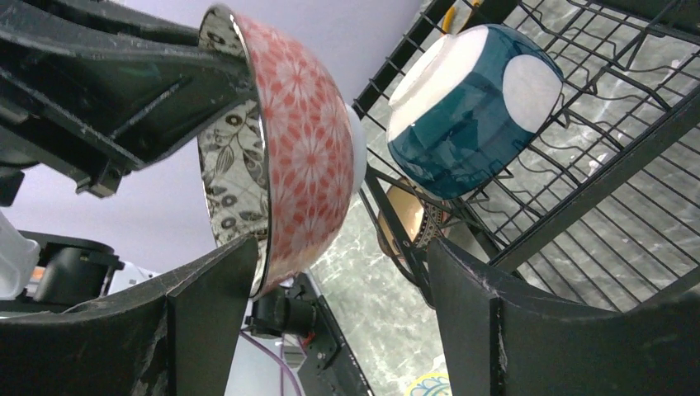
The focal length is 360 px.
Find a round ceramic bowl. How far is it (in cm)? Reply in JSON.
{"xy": [283, 154], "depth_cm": 10.6}
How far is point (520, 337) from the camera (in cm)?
6.5
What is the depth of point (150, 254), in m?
0.784
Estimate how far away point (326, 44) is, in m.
0.725
